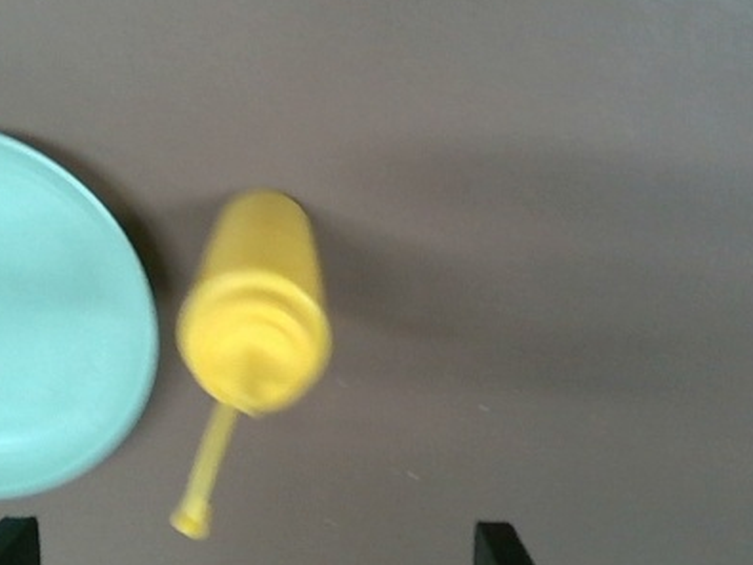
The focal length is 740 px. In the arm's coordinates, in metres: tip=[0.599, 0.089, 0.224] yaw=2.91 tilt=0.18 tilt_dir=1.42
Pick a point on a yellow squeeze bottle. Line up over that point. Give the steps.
Yellow squeeze bottle: pixel (252, 323)
Spot straight below the gripper: (273, 386)
Error right in the picture ≈ -0.006 m
Error up in the picture ≈ 0.022 m
Picture right, in the arm's axes = (cos(yaw), sin(yaw)) = (cos(2.91), sin(2.91)) = (-0.973, 0.230)
Picture up, in the arm's axes = (-sin(yaw), cos(yaw)) = (-0.230, -0.973)
Move = error right × picture right + error up × picture up = -0.006 × (-0.973, 0.230) + 0.022 × (-0.230, -0.973) = (0.001, -0.023) m
Goal = tip + move = (0.599, 0.089) + (0.001, -0.023) = (0.600, 0.066) m
Length of the move = √(0.001² + (-0.023)²) = 0.023 m
Lined up to begin with (within 0.02 m)? 0.023 ≥ 0.02, so no
